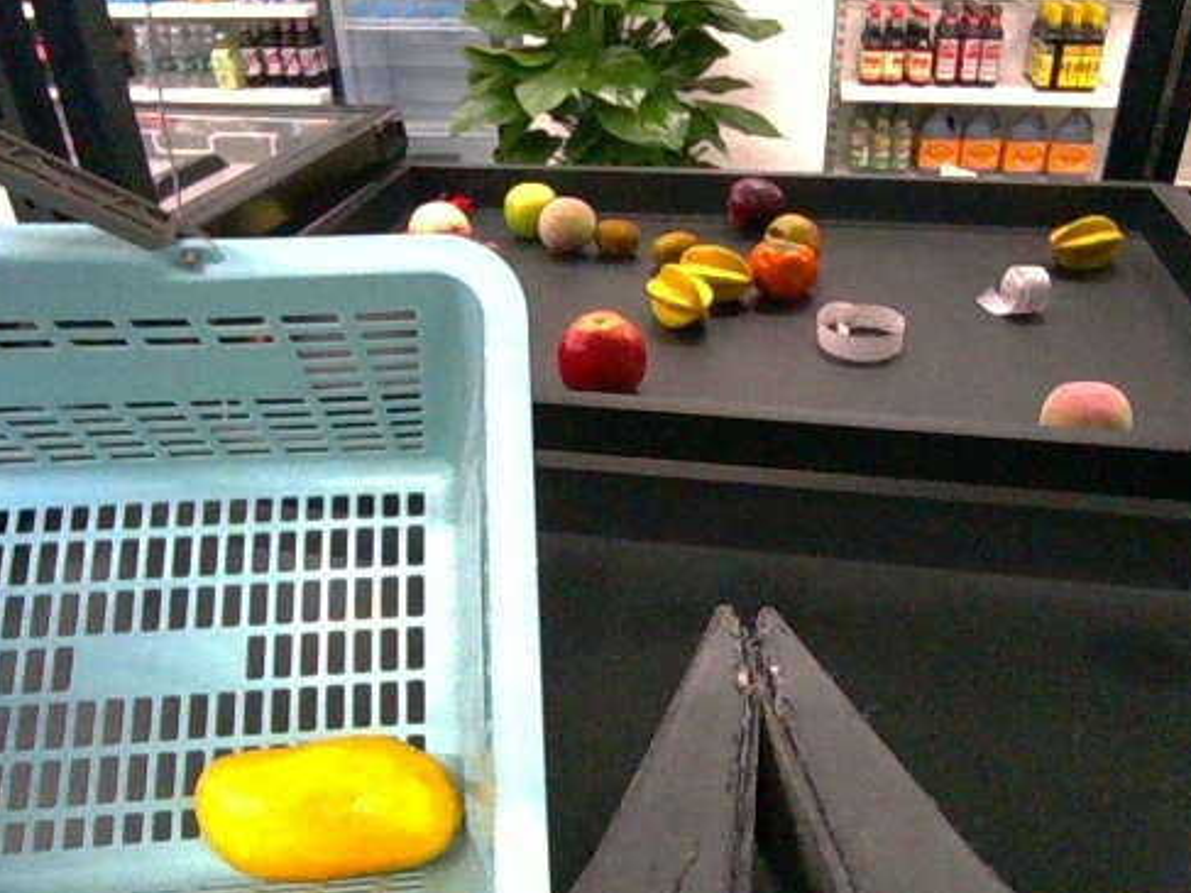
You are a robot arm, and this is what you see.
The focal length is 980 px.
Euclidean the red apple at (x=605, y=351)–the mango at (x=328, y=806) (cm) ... 62.2
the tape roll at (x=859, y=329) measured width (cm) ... 9.9
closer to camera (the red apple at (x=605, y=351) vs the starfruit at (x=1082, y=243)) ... red apple
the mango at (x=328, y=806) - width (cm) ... 6.3
